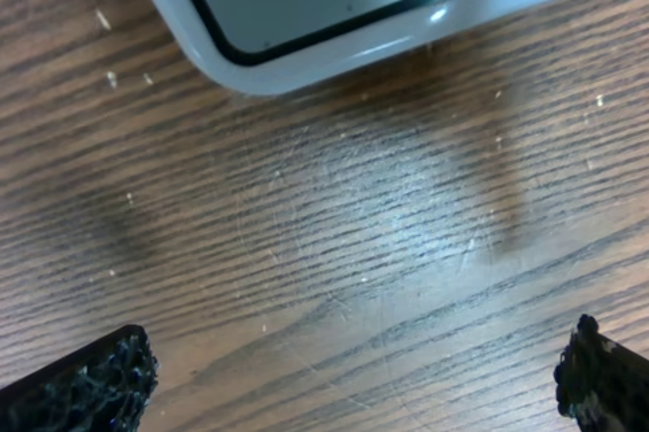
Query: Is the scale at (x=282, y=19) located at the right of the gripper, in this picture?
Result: No.
